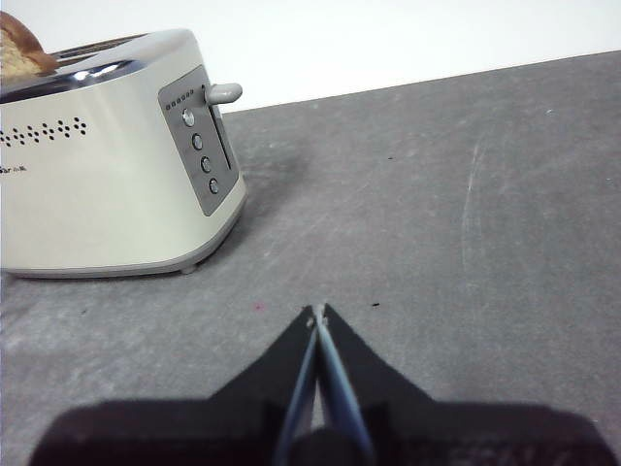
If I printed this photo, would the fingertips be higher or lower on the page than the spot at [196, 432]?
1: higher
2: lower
1
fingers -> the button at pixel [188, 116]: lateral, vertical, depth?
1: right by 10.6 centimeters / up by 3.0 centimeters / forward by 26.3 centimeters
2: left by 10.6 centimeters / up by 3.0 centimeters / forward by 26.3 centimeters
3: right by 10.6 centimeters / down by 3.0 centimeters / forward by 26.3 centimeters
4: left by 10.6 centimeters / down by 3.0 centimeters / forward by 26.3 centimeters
2
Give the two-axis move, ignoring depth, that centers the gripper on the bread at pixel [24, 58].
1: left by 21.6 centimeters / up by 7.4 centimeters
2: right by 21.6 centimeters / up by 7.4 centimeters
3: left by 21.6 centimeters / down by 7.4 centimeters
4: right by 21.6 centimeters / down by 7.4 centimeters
1
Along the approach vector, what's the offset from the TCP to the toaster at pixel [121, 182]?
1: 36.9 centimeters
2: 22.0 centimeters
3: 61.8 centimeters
2
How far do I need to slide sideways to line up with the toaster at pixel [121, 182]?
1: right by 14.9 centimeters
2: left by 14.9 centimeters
2
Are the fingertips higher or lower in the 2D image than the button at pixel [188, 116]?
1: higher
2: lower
2
